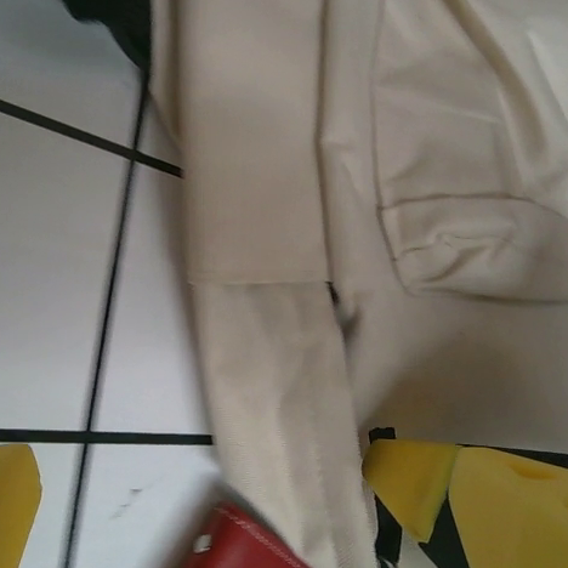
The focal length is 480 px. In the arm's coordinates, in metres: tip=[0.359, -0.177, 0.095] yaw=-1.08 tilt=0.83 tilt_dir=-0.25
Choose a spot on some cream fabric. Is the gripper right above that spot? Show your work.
Cream fabric: at (418, 154)
Spot straight below the gripper: (95, 417)
Offset right in the picture ~ 0.122 m
Offset up in the picture ~ 0.107 m
Picture right, in the arm's axes = (cos(yaw), sin(yaw)) = (cos(-1.08), sin(-1.08)) = (0.471, -0.882)
Picture up, in the arm's axes = (-sin(yaw), cos(yaw)) = (0.882, 0.471)
Move = offset right * picture right + offset up * picture up = 0.122 * (0.471, -0.882) + 0.107 * (0.882, 0.471) = (0.152, -0.057) m
Target = tip + move = (0.359, -0.177) + (0.152, -0.057) = (0.511, -0.234) m
Distance to move = sqrt(0.152**2 + (-0.057)**2) = 0.162 m
Lined up (within 0.02 m)? 0.162 >= 0.02, so no
